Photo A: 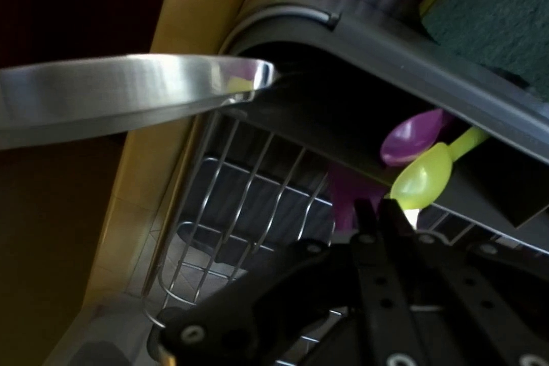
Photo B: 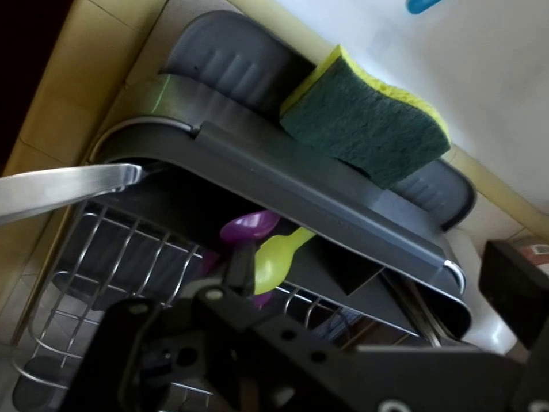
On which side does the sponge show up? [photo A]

right

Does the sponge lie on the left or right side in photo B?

right

